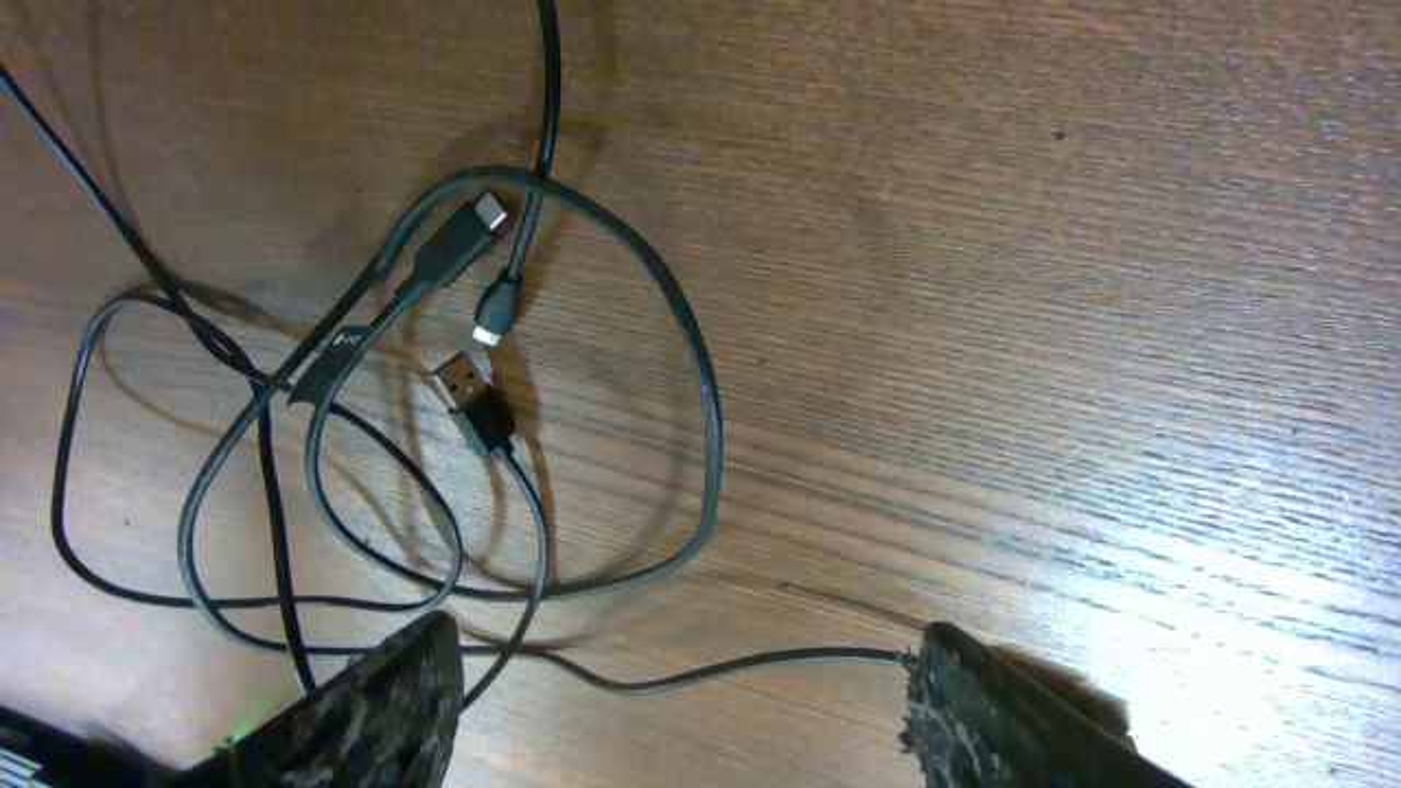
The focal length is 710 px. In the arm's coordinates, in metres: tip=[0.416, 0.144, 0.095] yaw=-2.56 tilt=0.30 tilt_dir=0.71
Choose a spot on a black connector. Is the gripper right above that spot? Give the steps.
Black connector: pixel (478, 412)
Spot straight below the gripper: (813, 357)
Error right in the image ≈ -0.097 m
Error up in the image ≈ -0.027 m
Image right, in the arm's axes = (cos(yaw), sin(yaw)) = (cos(-2.56), sin(-2.56)) = (-0.836, -0.549)
Image up, in the arm's axes = (-sin(yaw), cos(yaw)) = (0.549, -0.836)
Move = error right × image right + error up × image up = -0.097 × (-0.836, -0.549) + (-0.027) × (0.549, -0.836) = (0.066, 0.076) m
Goal = tip + move = (0.416, 0.144) + (0.066, 0.076) = (0.482, 0.220) m
Distance to move = √(0.066² + 0.076²) = 0.101 m
Lined up (within 0.02 m)? 0.101 ≥ 0.02, so no
